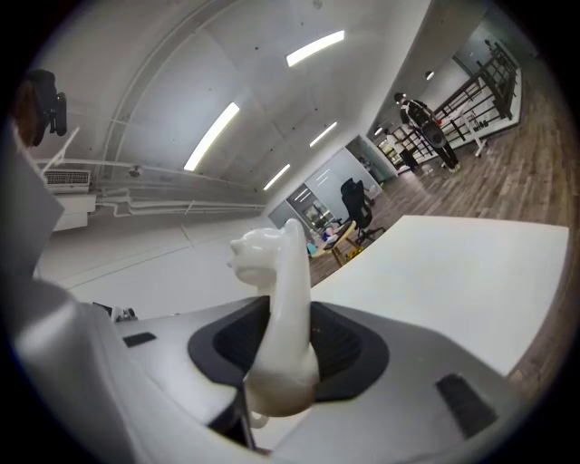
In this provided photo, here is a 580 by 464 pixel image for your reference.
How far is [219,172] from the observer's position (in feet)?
12.103

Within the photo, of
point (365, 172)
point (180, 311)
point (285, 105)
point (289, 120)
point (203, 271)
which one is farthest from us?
point (365, 172)

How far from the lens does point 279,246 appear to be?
0.108 meters

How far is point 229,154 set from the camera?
3.377 meters

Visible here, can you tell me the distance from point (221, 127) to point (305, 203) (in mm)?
4482

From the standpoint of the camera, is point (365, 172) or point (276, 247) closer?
point (276, 247)

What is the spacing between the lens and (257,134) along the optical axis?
3.429 m

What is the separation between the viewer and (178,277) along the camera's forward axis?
189.1cm

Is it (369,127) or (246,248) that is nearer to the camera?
(246,248)

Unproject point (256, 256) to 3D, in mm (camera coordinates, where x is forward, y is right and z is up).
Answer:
(108, -26, -21)

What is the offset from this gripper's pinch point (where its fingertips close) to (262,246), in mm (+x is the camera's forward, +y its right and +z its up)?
(2, -14, 41)

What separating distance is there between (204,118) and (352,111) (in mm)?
4842

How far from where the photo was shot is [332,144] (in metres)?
4.896

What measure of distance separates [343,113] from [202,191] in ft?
19.044

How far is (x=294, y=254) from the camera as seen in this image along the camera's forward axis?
0.105 meters

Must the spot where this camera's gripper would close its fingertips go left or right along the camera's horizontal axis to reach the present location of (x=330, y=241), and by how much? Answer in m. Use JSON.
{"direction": "right", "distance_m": 0.396}

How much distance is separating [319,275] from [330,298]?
2.492 m

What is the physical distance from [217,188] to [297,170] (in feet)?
10.798

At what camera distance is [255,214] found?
19.154ft

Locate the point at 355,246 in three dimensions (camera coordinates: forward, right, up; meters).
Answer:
(1.454, 0.757, -0.175)

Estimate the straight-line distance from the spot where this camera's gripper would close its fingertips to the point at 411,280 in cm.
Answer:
34.8

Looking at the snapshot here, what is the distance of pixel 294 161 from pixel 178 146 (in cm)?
444.7

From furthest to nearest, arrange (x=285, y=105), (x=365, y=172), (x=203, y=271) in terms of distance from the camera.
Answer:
(x=365, y=172)
(x=285, y=105)
(x=203, y=271)

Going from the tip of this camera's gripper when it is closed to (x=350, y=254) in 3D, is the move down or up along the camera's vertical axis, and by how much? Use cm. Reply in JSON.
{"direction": "down", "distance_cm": 20.6}

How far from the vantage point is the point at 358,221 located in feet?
6.651

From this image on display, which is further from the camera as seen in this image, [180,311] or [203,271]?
[203,271]

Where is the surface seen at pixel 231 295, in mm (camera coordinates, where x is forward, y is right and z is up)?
(2490, -1154, -1298)
